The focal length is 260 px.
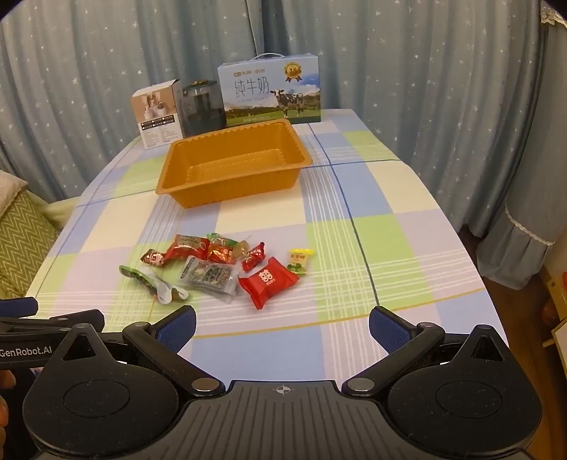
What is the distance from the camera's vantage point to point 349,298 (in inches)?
12.13

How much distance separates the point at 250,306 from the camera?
313mm

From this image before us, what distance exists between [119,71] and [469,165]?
1.510 meters

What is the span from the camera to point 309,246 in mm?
376

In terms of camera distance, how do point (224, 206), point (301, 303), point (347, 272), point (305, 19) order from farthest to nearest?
point (305, 19)
point (224, 206)
point (347, 272)
point (301, 303)

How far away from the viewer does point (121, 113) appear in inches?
31.96

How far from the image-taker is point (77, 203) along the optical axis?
541 millimetres

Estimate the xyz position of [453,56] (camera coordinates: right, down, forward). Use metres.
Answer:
(0.682, -0.754, 0.689)

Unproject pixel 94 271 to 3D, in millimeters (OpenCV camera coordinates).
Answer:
(-326, 46, 374)

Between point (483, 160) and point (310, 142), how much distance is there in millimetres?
891

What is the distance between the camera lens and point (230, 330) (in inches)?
11.51

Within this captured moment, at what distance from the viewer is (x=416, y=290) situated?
303mm

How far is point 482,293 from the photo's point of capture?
0.280m

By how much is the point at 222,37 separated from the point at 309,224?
2.258 ft

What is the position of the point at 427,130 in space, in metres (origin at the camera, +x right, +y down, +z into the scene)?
(0.648, -0.510, 0.980)

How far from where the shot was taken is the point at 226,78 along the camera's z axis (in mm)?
603

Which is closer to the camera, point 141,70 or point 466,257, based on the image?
point 466,257

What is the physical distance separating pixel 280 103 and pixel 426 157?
812mm

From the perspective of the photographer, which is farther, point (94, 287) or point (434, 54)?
point (434, 54)

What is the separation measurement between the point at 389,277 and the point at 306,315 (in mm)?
121

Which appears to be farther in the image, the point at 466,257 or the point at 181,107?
the point at 181,107

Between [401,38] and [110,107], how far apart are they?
1.114 m

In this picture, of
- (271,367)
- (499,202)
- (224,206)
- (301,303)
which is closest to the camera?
(271,367)
